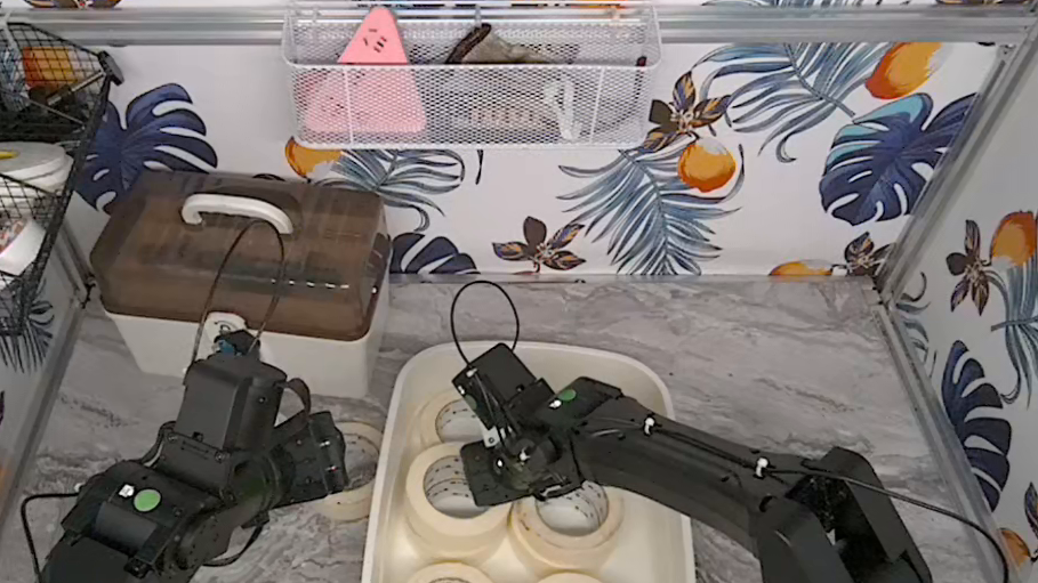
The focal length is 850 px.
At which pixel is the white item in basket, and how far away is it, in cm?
(9, 192), 81.9 cm
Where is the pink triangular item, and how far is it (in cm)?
(372, 94), 88.6 cm
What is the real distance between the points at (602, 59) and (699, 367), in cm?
42.3
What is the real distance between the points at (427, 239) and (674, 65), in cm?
40.3
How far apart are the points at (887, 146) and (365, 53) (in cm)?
67.7
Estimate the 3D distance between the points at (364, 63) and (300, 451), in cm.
46.6
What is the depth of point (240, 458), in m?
0.59
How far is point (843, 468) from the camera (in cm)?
55.0
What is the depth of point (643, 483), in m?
0.63
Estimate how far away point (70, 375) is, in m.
1.14
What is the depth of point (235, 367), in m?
0.58
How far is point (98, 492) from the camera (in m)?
0.52
